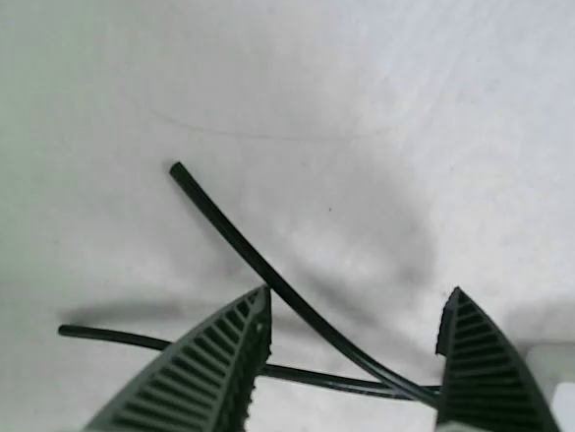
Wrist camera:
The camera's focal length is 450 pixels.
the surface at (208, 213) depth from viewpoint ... 121 mm
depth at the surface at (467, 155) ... 114 mm
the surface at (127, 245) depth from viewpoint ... 128 mm
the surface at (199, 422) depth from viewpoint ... 84 mm
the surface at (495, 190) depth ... 117 mm
